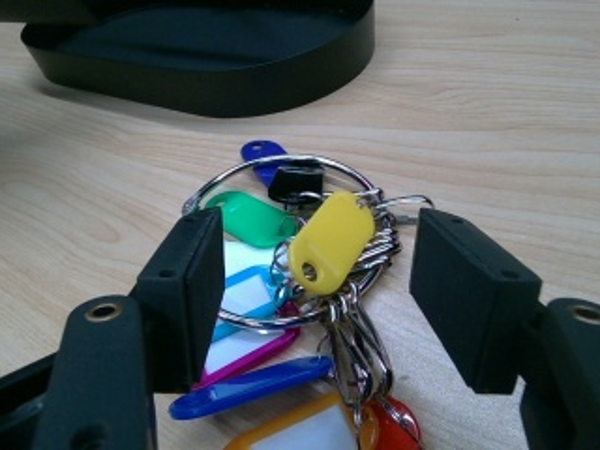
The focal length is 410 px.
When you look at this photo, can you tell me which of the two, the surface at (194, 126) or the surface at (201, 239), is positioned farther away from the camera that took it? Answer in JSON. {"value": "surface at (194, 126)"}
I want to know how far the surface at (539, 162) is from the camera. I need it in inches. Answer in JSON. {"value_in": 7.0}
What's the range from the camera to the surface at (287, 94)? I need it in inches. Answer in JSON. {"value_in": 8.9}
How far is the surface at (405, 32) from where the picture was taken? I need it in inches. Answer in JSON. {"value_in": 11.0}
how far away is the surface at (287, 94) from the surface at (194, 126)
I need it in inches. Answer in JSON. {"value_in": 2.3}
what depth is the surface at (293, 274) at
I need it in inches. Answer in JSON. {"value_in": 5.0}
